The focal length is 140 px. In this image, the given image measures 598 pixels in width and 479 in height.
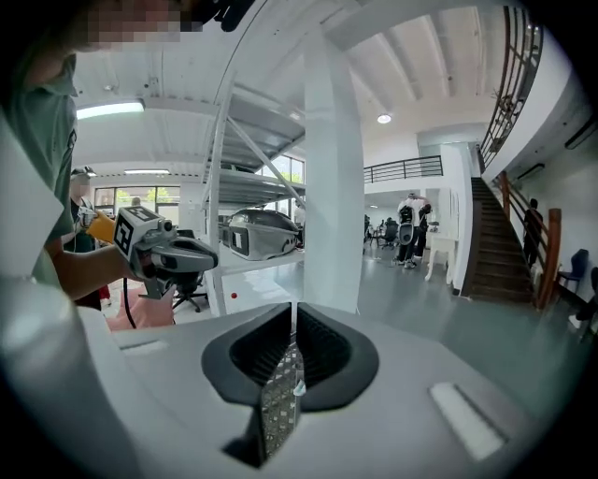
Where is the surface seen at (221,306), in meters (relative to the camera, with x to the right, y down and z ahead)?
(-0.383, 0.355, 0.645)

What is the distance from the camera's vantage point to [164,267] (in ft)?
0.58

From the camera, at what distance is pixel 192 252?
0.19 metres

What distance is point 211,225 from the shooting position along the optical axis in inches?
22.56

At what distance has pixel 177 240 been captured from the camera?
0.715 ft

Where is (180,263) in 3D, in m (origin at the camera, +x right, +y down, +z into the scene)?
(-0.177, 0.039, 0.181)

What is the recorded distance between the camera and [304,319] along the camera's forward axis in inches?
3.60

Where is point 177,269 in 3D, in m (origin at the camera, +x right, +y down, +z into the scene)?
(-0.186, 0.051, 0.184)

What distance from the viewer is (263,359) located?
0.230ft

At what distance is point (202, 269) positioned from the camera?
19.3 centimetres

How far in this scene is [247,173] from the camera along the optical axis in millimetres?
685

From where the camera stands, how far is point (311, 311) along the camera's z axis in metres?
0.09
